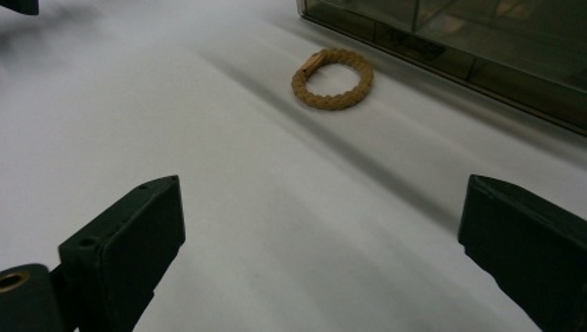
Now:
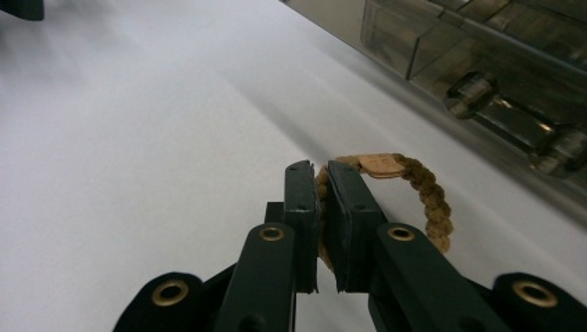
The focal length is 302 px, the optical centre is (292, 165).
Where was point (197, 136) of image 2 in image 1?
[161, 88]
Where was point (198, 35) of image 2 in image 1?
[168, 23]
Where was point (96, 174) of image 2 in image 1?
[78, 122]
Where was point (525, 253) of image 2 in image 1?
[415, 132]
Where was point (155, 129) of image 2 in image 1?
[128, 87]
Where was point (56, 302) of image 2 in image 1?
[40, 204]
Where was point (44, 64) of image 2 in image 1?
[42, 56]
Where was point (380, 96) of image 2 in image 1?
[310, 45]
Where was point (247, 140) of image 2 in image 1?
[201, 86]
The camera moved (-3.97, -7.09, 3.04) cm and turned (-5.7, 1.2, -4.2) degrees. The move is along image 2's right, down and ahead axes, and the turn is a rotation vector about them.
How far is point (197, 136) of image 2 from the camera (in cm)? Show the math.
Match in image 1: (161, 88)
Lens distortion: small
With the camera's turn undone = (161, 88) rotated by (5.7, -1.2, 4.2) degrees = (156, 44)
Parallax in y = 44 - 136 = -92 px
Pixels from centre = 44 - 165 = -121 px
Depth = (focal length * move down - pixels from centre * move ahead) / parallax = (302 * (-7.09) - (-121) * 3.04) / (-92) = (-2141.18 - (-367.84)) / (-92) = -1773.34 / (-92) = 19.3 cm
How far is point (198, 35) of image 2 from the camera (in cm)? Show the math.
Match in image 1: (168, 23)
Lens distortion: small
With the camera's turn undone = (168, 23) rotated by (5.7, -1.2, 4.2) degrees = (166, -27)
Parallax in y = -27 - 35 = -62 px
Pixels from centre = -27 - 165 = -192 px
Depth = (focal length * move down - pixels from centre * move ahead) / parallax = (302 * (-7.09) - (-192) * 3.04) / (-62) = (-2141.18 - (-583.68)) / (-62) = -1557.5 / (-62) = 25.1 cm
